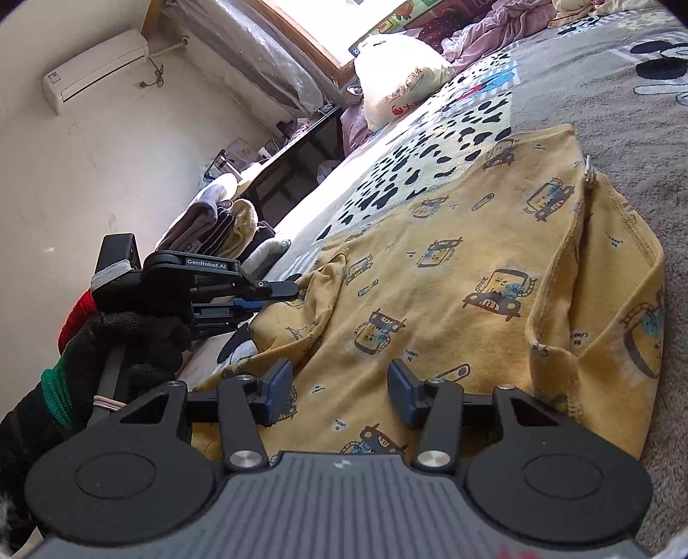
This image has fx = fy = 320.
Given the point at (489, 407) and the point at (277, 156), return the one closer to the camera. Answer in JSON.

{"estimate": "point at (489, 407)"}

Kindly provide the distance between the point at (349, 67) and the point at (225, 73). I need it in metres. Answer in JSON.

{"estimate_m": 1.01}

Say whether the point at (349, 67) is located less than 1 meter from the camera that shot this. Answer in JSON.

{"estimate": false}

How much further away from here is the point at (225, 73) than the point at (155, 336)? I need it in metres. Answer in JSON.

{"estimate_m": 1.64}

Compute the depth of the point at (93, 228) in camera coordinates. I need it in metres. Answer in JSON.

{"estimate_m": 1.41}

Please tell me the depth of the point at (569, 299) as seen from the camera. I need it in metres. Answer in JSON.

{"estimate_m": 0.10}

